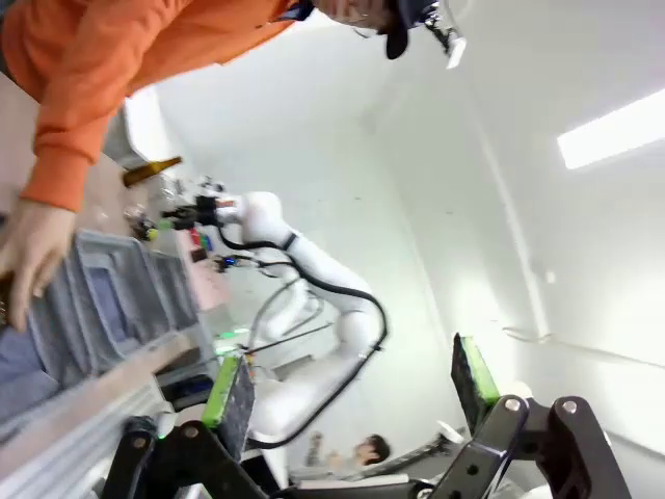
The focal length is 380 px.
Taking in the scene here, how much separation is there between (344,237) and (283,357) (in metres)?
1.311

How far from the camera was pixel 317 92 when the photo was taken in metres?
2.896

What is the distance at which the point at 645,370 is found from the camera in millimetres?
1337

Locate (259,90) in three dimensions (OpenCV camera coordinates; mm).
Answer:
(-555, -1232, 2596)

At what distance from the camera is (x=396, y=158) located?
3588mm

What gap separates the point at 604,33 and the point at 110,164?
6.040 feet

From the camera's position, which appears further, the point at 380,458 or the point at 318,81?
the point at 318,81

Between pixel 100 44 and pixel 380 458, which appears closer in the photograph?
pixel 100 44

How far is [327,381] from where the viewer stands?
3.152 ft

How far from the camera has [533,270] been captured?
82.51 inches

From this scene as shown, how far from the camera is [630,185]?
1232mm

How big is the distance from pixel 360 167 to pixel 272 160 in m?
0.892

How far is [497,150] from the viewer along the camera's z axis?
206.0 cm

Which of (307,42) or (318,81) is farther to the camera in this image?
(318,81)

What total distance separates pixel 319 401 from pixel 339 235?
2.855 m

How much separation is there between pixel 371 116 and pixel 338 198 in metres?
0.940

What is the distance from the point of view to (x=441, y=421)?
3790 millimetres

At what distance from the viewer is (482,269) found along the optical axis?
272.6 centimetres

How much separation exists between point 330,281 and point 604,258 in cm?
143.6

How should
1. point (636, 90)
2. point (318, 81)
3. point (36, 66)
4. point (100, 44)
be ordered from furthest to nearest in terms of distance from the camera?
point (318, 81) → point (636, 90) → point (36, 66) → point (100, 44)

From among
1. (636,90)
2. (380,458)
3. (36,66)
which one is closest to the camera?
(36,66)

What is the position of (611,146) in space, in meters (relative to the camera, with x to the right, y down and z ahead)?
(1.193, -0.471, 1.253)

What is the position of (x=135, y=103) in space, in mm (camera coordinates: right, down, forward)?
(-818, -630, 1318)
